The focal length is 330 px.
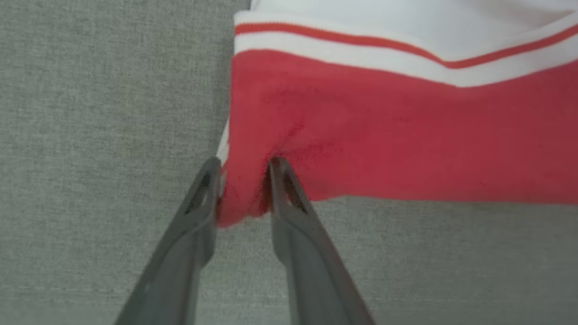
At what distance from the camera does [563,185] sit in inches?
5.79

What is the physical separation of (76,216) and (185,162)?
43mm

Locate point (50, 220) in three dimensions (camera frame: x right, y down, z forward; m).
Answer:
(-0.084, 0.021, 0.105)

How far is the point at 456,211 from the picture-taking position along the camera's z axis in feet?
0.485

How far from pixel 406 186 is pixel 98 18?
0.132 metres

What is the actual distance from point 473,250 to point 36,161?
17.6 centimetres

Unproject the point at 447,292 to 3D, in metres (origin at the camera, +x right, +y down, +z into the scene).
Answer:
(0.066, 0.054, 0.150)

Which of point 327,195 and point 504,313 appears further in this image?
point 504,313

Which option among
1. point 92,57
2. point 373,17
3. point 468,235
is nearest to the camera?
point 92,57

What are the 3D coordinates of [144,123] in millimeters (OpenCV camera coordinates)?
(-52, -14, 111)

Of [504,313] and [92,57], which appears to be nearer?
[92,57]

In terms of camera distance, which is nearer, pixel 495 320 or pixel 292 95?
pixel 292 95

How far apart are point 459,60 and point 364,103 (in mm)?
47

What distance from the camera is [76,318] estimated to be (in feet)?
0.370

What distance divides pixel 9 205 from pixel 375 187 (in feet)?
0.436

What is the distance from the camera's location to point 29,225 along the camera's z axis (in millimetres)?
103

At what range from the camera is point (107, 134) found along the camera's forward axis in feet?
0.354

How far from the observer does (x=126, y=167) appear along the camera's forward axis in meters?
0.110

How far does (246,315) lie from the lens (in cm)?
12.7

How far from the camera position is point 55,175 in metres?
0.104

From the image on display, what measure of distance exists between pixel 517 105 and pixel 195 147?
0.127 metres

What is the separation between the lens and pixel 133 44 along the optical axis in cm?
10.9

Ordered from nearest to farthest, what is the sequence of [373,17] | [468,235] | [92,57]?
[92,57] → [373,17] → [468,235]
